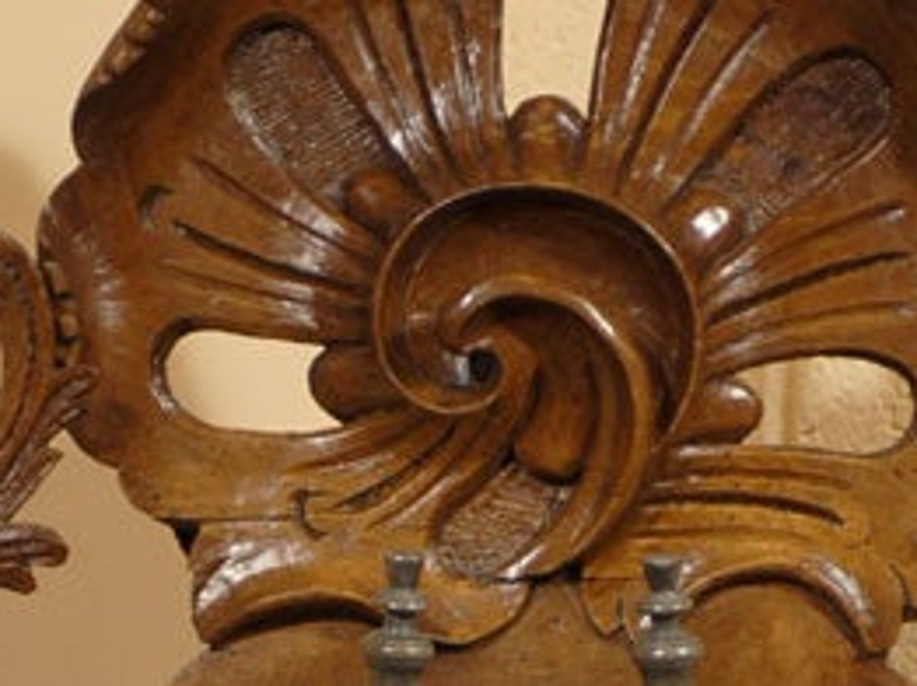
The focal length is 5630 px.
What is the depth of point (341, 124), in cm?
206.8
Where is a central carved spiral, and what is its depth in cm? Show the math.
Position in the image: (544, 348)
Endpoints: (467, 194), (624, 512)
Size in pixels = √((624 − 467)² + (512 − 194)²) = 355 px
Physical size ≈ 13.0 cm
Distance from the camera = focal length × physical size ÷ size in pixels = 5630 × 13.0 ÷ 355 = 206.2 cm
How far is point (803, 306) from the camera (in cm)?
206.8
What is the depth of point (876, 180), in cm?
205.9
